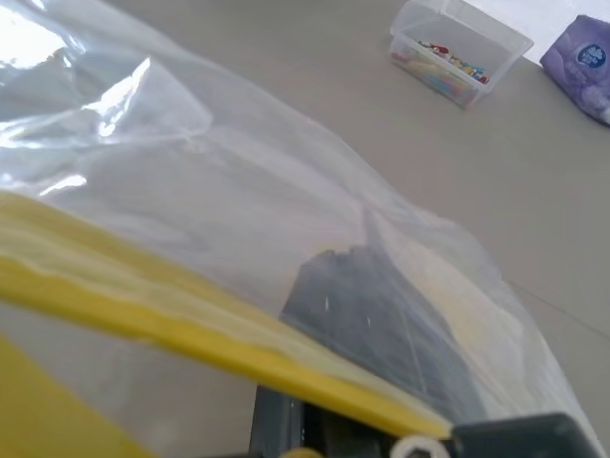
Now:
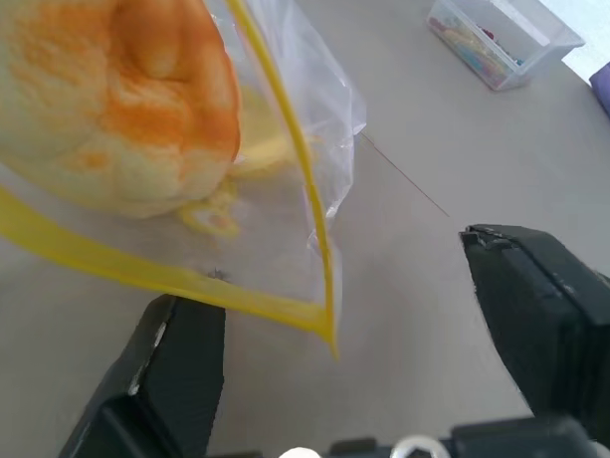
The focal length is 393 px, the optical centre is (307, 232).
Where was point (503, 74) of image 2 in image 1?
[470, 90]
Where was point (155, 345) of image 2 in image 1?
on the gripper
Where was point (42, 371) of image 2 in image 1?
out of view
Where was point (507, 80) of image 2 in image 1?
[476, 97]
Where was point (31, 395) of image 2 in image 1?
out of view
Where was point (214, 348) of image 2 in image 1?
on the gripper
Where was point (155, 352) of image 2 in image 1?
on the gripper
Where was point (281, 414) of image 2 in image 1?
out of view
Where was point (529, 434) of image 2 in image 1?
on the gripper
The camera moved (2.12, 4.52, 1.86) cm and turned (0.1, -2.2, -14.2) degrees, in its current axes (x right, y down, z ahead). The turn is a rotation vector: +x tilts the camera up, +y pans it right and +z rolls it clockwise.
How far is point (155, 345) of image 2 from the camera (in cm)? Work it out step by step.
Same point in image 1: it moves with the camera, so can't triangulate
Depth by eye: about 6.7 cm
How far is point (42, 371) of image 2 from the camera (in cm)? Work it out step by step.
Same point in image 1: out of view, so can't triangulate
Depth by eye: about 8.2 cm
